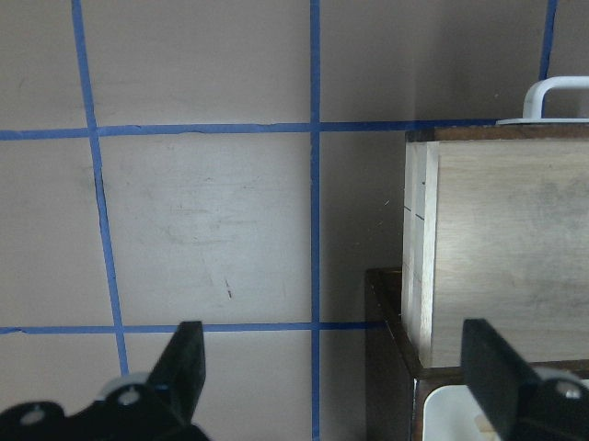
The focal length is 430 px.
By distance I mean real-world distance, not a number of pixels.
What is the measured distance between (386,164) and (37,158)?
1.255ft

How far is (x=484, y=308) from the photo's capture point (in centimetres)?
37.8

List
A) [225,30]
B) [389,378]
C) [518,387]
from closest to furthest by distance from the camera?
[518,387]
[389,378]
[225,30]

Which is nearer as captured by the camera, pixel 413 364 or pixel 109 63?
pixel 413 364

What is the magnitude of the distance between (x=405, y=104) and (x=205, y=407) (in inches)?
17.39

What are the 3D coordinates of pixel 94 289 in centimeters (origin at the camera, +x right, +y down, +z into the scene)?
(-24.5, 8.3, 50.8)

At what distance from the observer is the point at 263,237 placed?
19.40 inches

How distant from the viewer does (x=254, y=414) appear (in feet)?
1.81

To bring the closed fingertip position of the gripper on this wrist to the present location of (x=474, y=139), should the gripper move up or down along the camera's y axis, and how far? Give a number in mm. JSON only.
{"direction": "up", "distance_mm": 92}

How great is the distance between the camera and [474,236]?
0.37m

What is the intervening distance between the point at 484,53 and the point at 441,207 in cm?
19.6

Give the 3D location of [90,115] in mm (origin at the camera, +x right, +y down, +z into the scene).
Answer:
(-225, -111, 457)

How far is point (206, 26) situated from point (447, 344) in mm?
387

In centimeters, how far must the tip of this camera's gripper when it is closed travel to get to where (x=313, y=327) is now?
37.4

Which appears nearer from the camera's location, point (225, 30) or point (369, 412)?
point (225, 30)

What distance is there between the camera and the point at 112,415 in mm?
92

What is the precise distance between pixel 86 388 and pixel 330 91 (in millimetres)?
470

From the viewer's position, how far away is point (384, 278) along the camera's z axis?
46.9cm

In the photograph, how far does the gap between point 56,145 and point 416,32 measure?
399 mm

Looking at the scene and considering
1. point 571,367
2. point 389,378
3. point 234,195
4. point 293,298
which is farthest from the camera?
point 293,298

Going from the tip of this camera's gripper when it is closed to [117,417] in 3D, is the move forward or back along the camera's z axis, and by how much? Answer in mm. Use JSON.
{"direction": "back", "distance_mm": 68}

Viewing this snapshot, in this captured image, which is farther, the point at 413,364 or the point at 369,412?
the point at 369,412

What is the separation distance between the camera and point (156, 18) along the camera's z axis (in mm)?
434

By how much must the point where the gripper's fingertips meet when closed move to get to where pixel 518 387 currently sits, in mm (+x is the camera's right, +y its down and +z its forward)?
(42, 3, -53)

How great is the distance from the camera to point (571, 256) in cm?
36.9

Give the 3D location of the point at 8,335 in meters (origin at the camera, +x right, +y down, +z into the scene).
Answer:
(-0.358, 0.142, 0.523)

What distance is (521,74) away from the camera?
0.45 metres
